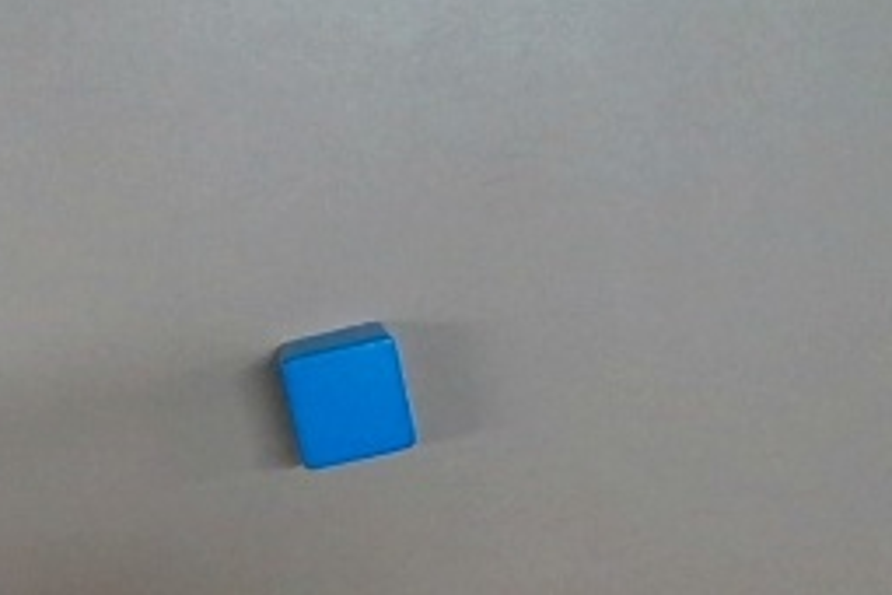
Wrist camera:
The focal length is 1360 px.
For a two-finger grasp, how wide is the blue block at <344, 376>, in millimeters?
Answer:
49 millimeters
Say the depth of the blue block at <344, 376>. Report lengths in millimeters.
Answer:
573 millimeters
